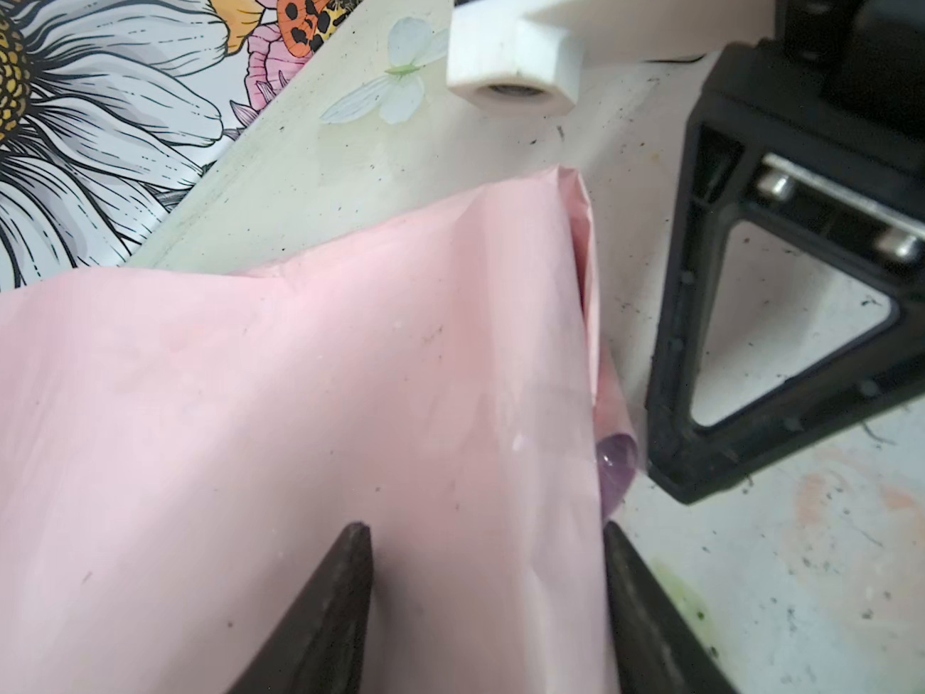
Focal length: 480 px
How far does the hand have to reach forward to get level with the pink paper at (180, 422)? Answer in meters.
0.029 m
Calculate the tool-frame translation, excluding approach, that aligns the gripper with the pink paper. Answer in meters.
left: 0.072 m, then up: 0.007 m
